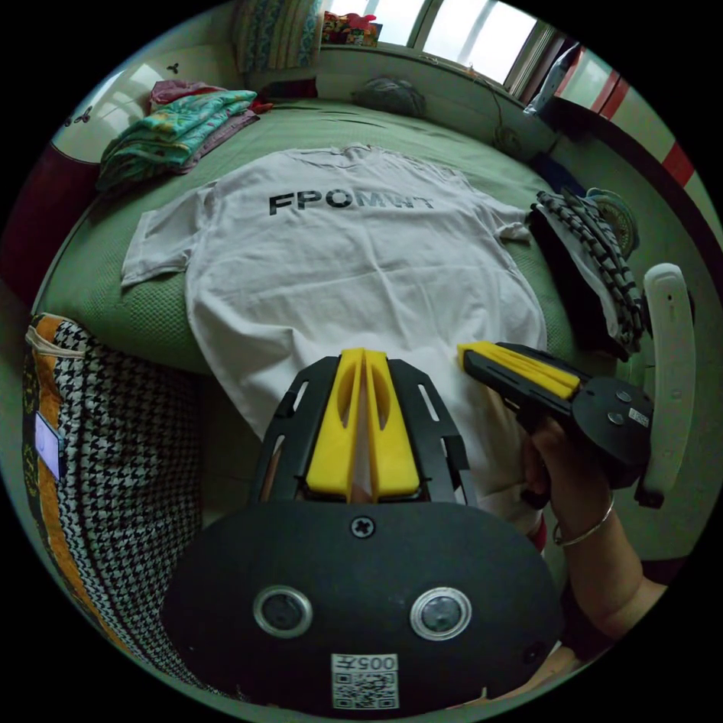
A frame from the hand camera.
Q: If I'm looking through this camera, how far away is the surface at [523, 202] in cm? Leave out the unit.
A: 43.2
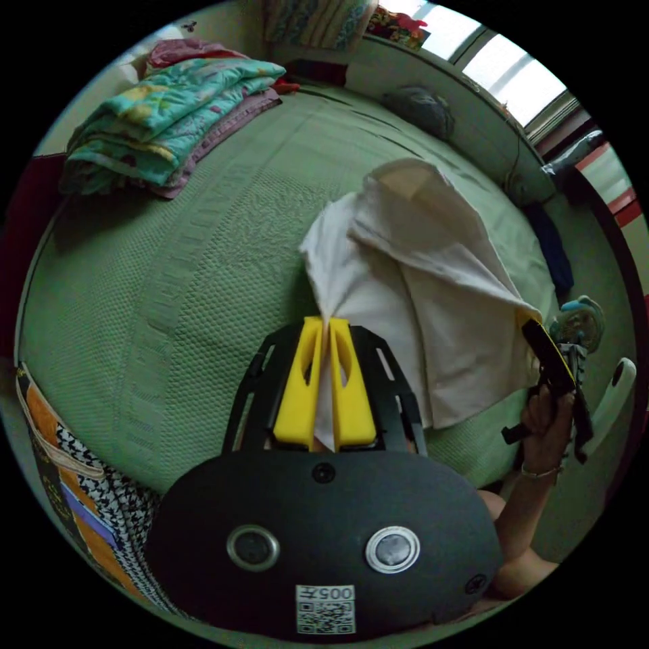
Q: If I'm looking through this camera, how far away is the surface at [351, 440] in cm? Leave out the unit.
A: 6.2
